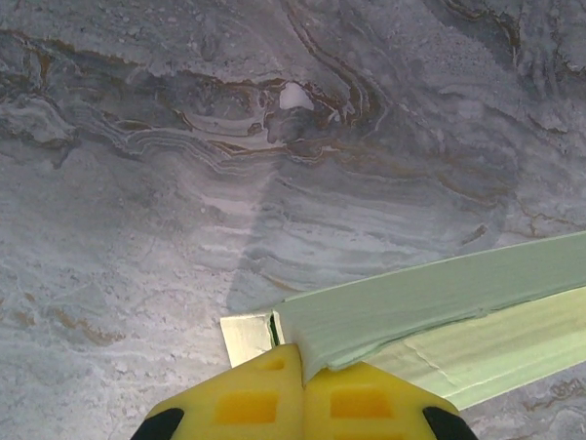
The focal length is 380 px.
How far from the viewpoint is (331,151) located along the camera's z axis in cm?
23.4

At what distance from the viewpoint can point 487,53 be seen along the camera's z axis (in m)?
0.290

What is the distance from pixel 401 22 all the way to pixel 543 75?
132 mm

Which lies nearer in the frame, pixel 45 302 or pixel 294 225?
pixel 45 302

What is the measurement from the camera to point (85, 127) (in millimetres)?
195

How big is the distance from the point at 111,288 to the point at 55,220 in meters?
0.042

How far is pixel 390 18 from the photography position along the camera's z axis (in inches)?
10.54

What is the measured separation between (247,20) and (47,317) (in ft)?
0.643

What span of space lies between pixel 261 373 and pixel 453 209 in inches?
8.45

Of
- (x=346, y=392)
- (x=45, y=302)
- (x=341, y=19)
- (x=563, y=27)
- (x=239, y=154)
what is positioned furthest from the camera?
(x=563, y=27)

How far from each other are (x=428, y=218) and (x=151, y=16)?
0.205 metres

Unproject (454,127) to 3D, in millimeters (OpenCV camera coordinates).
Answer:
(113, -65, 267)

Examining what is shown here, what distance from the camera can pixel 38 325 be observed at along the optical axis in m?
0.173

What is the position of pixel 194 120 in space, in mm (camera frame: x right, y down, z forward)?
(-54, -55, 212)

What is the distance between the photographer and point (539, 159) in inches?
11.25

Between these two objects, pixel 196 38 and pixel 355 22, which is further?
pixel 355 22

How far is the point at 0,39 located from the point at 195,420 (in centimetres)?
22.1

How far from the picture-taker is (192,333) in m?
0.192

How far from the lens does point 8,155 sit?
182mm

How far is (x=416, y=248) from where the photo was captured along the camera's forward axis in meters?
0.240

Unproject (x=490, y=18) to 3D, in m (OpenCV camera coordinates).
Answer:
(0.156, -0.159, 0.298)

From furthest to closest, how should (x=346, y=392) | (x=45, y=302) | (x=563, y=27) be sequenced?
(x=563, y=27)
(x=45, y=302)
(x=346, y=392)

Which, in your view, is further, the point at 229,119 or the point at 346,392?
the point at 229,119
